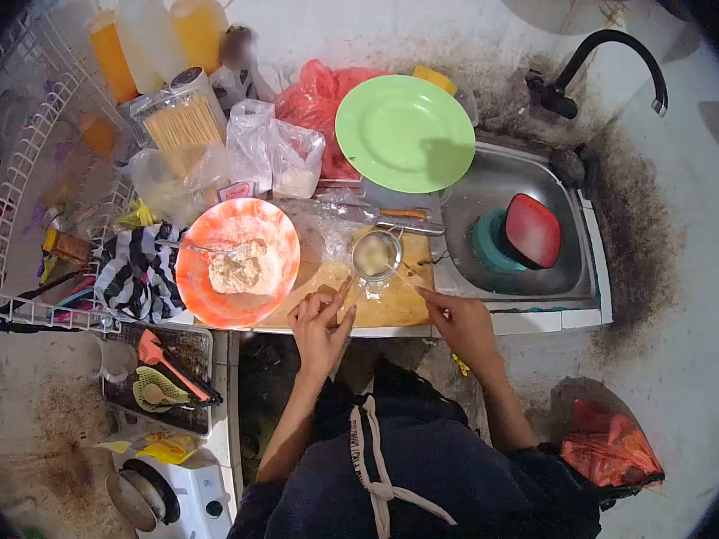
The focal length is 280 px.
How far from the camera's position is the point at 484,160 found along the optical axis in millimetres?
650

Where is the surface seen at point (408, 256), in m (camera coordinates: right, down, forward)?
(0.079, -0.021, 0.445)

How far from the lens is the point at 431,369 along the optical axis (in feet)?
4.086

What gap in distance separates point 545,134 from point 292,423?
2.713 feet

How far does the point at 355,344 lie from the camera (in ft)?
4.307

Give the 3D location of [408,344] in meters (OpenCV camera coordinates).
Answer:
(0.241, 0.363, 1.295)

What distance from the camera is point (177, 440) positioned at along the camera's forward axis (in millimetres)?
468

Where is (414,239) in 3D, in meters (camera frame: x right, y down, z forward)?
(0.091, -0.049, 0.448)

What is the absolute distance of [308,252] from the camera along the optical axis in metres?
0.427

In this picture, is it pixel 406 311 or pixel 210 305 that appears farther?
pixel 406 311

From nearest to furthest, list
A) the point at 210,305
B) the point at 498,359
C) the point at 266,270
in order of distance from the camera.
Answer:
the point at 498,359 → the point at 210,305 → the point at 266,270

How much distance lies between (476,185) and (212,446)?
1004mm

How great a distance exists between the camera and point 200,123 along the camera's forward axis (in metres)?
0.339

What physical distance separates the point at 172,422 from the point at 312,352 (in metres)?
0.603

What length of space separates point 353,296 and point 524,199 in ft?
1.456

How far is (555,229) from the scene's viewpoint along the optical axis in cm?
52.6

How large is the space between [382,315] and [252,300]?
20.1 centimetres

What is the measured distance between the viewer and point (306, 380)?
0.360 metres

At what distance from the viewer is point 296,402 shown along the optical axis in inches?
13.84

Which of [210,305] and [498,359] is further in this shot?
[210,305]

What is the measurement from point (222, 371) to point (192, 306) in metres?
0.391

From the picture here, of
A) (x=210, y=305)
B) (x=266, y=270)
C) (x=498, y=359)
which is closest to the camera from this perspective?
(x=498, y=359)
